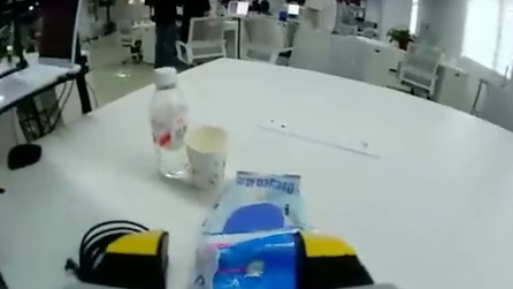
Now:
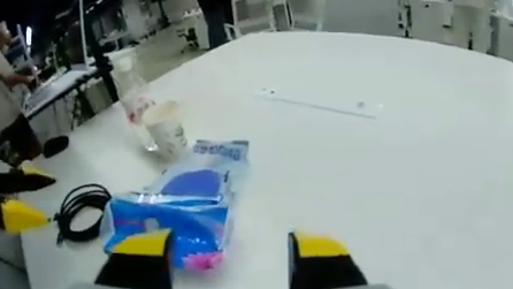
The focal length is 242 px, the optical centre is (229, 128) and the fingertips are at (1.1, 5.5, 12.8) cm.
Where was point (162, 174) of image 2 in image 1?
[214, 208]
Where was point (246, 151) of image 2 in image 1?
[298, 185]
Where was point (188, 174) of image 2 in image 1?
[247, 208]
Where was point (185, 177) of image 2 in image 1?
[246, 212]
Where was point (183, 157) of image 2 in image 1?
[223, 188]
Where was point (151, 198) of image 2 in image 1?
[226, 238]
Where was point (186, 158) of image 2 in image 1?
[229, 190]
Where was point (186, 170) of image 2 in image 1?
[244, 204]
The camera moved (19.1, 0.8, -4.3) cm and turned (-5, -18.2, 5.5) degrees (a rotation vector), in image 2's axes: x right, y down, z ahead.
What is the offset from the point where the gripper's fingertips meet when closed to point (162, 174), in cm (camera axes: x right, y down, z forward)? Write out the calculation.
In image 1: (214, 208)
Lens distortion: small
Without the rotation = (214, 208) rotated by (5, 18.2, -5.5) degrees = (299, 185)
Disparity in x = 299 - 162 = 137 px
Pixels from centre = 299 - 229 = 70 px
Depth = (focal length · move right - pixels from centre · move ahead) / disparity = (242 · 19.1 - 70 · (-4.3)) / 137 = (4622.2 - (-301)) / 137 = 4923.2 / 137 = 35.9 cm
Right of the camera ≈ -10.3 cm
Down from the camera ≈ 7.1 cm
From the fingertips = (right, down, depth) - fingertips = (-10.3, 7.1, 35.9) - (1.1, 5.5, 12.8) = (-11.4, 1.6, 23.1) cm
Between the fingers? no
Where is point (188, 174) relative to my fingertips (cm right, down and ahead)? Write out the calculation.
In image 1: (247, 208)
Lens distortion: small
Without the rotation = (247, 208) rotated by (5, 18.2, -5.5) degrees = (335, 185)
Disparity in x = 335 - 188 = 147 px
Pixels from centre = 335 - 229 = 106 px
Depth = (focal length · move right - pixels from centre · move ahead) / disparity = (242 · 19.1 - 106 · (-4.3)) / 147 = (4622.2 - (-455.8)) / 147 = 5078 / 147 = 34.5 cm
Right of the camera ≈ -6.0 cm
Down from the camera ≈ 6.7 cm
From the fingertips = (right, down, depth) - fingertips = (-6.0, 6.7, 34.5) - (1.1, 5.5, 12.8) = (-7.1, 1.2, 21.7) cm
Between the fingers? no
